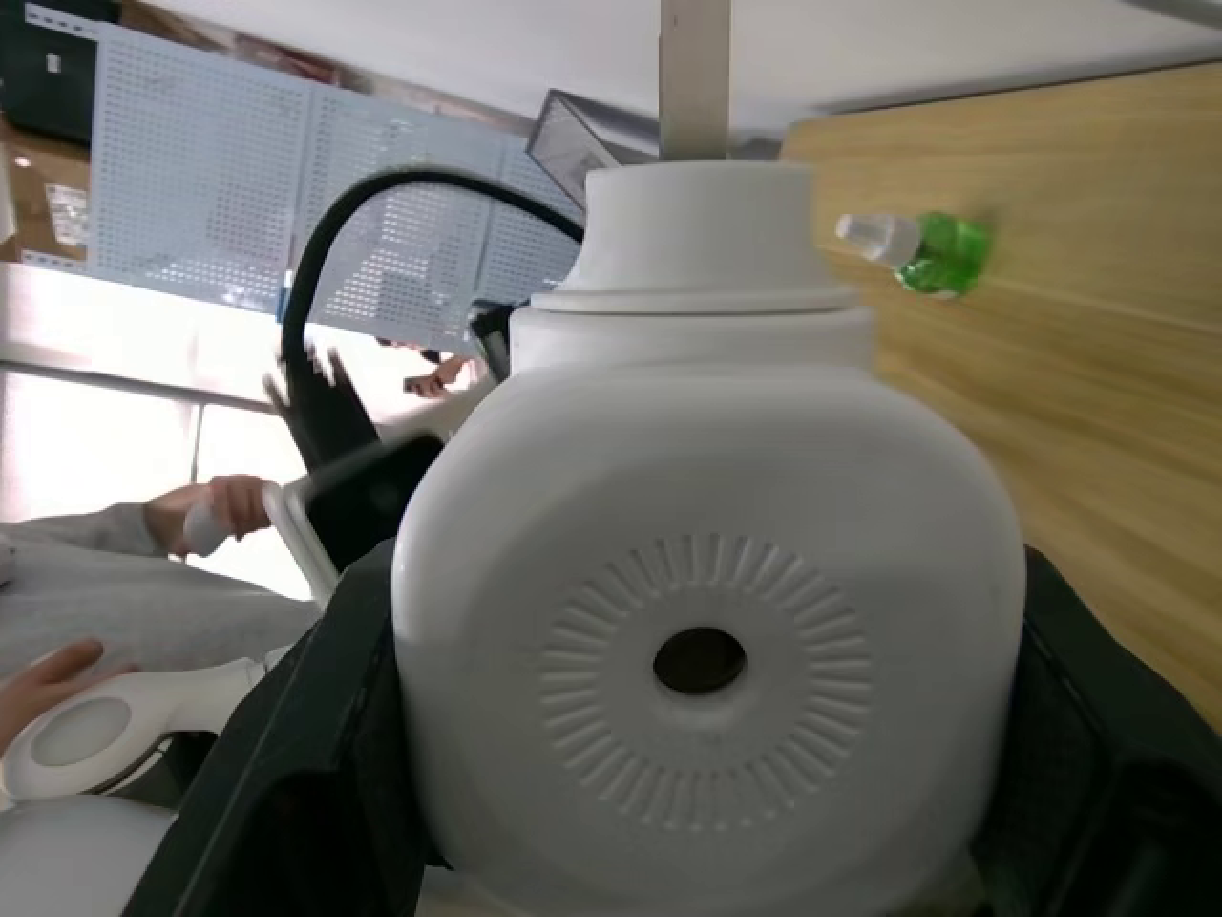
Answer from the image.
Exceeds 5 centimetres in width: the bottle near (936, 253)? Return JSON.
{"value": false}
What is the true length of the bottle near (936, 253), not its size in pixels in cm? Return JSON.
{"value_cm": 8.6}
